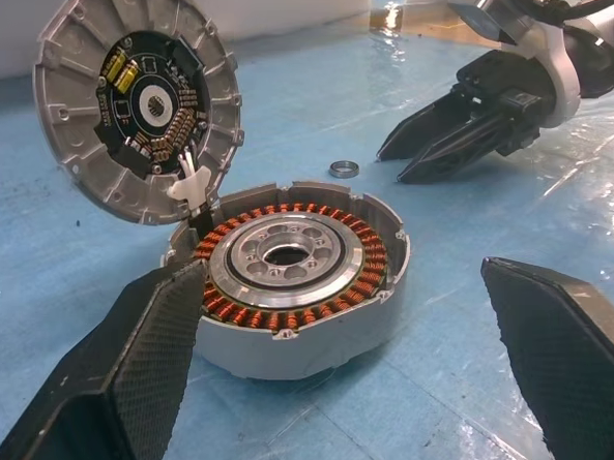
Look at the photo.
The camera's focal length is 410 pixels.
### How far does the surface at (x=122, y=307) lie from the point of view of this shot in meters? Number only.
0.074

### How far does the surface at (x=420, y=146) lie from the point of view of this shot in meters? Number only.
0.300

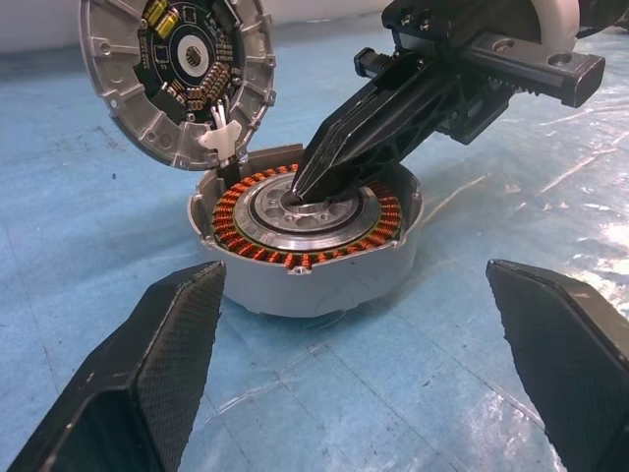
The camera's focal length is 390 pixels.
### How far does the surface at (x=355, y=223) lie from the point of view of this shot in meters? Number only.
0.149

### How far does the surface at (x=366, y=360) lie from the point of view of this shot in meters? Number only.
0.137

